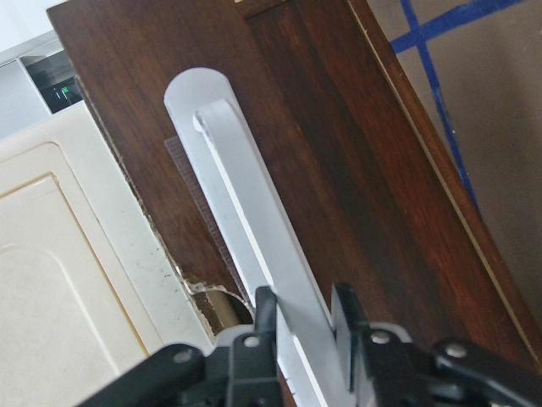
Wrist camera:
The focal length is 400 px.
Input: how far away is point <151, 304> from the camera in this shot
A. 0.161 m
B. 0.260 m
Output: B. 0.260 m
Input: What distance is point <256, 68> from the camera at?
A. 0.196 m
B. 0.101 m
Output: A. 0.196 m
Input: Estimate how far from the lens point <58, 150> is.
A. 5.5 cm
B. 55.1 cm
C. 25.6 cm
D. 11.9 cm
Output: C. 25.6 cm
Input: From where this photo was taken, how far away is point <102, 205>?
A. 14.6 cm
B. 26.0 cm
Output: B. 26.0 cm
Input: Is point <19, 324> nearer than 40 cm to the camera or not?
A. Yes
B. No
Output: A. Yes
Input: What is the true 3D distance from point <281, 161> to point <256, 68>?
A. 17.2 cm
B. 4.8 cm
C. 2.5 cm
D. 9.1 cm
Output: B. 4.8 cm
